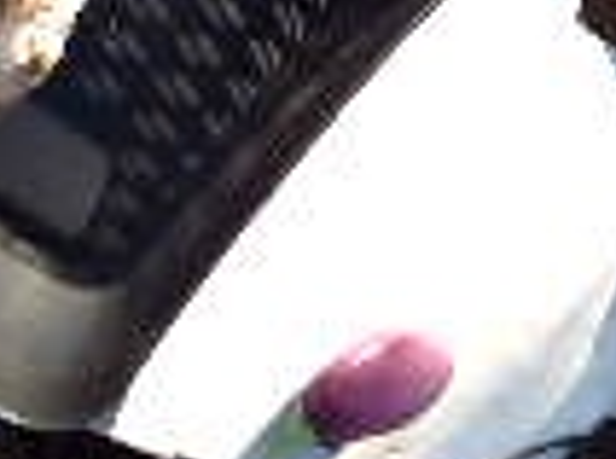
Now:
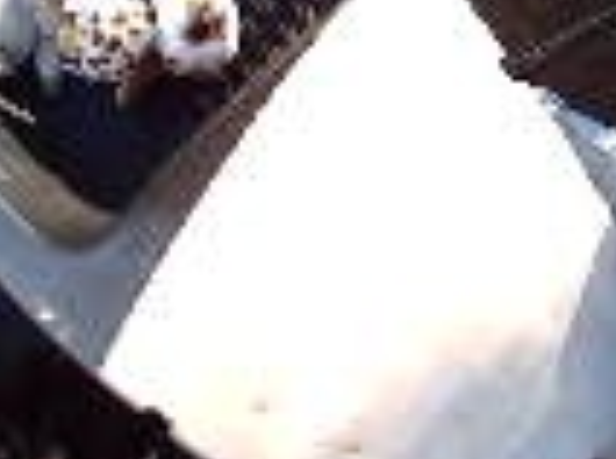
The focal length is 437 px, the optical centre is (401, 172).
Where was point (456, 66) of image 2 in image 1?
[536, 25]
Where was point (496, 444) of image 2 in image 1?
[528, 419]
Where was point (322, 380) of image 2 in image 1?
hidden
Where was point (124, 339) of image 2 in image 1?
[135, 400]
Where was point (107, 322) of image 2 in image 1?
[110, 386]
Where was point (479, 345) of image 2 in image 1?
[525, 337]
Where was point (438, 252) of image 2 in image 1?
[495, 253]
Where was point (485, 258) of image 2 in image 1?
[541, 251]
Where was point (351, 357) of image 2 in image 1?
hidden
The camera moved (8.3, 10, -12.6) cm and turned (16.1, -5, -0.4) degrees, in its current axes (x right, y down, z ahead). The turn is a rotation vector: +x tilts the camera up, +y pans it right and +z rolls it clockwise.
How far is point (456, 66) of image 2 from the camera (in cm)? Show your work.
Same point in image 1: (536, 25)
Lens distortion: too large to triangulate
Estimated depth ≈ 50.5 cm
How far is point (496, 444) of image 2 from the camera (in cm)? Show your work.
Same point in image 1: (528, 419)
Lens distortion: too large to triangulate
Estimated depth ≈ 53.4 cm
